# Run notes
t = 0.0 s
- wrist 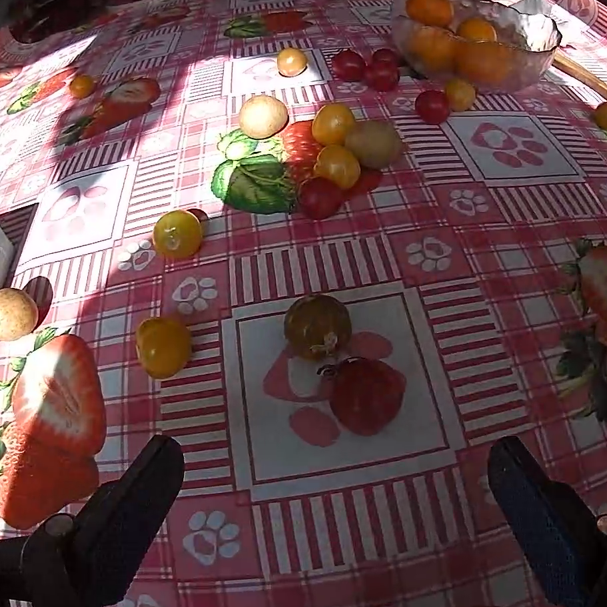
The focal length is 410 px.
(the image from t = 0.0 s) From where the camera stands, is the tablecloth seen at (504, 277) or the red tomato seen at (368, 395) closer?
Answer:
the red tomato
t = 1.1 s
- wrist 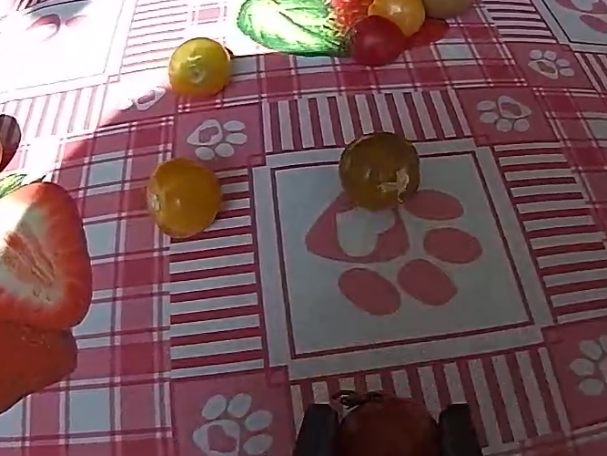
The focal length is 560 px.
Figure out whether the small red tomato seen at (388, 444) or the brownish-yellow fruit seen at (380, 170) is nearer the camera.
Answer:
the small red tomato
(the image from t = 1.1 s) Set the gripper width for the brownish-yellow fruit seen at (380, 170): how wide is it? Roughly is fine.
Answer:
2 cm
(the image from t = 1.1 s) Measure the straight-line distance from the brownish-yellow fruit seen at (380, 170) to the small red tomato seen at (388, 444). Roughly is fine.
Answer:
7 cm
